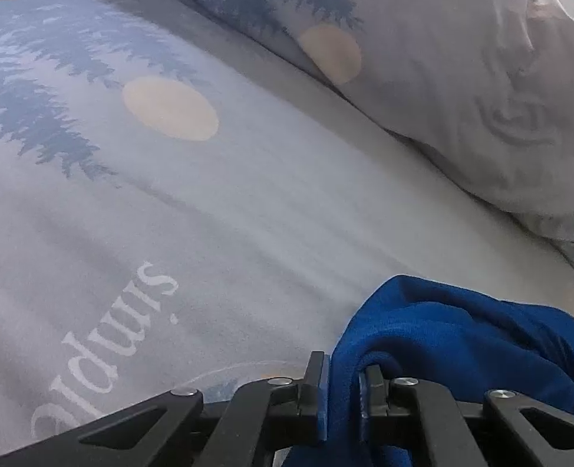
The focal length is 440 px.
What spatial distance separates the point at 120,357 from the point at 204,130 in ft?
0.61

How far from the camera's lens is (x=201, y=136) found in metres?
0.29

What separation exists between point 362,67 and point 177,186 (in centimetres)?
30.8

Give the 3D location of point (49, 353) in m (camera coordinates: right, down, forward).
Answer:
(-0.087, 0.041, 0.139)

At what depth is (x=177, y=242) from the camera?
21.3 centimetres

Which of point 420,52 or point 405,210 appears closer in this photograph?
point 405,210

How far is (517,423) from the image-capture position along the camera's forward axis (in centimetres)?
7.3

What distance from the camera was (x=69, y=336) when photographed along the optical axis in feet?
0.49

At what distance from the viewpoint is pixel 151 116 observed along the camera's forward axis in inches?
10.93

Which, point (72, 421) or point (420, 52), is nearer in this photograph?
point (72, 421)

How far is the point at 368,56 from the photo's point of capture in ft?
1.50

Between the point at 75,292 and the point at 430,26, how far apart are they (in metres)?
0.45

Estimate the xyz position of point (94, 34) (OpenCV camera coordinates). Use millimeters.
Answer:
(-161, -161, 309)

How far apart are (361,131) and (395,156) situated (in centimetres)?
4.7

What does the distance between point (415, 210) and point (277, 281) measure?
0.21 meters

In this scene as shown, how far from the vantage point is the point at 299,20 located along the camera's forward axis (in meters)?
0.44

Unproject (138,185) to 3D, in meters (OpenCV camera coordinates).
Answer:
(-0.079, -0.026, 0.225)

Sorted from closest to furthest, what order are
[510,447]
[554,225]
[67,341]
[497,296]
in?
[510,447]
[67,341]
[497,296]
[554,225]

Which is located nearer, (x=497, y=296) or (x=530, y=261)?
(x=497, y=296)

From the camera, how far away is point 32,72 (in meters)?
0.24

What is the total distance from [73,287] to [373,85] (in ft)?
1.33

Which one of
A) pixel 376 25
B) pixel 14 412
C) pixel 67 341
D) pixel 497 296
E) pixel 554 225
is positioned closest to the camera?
pixel 14 412

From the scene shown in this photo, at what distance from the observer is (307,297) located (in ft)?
0.78
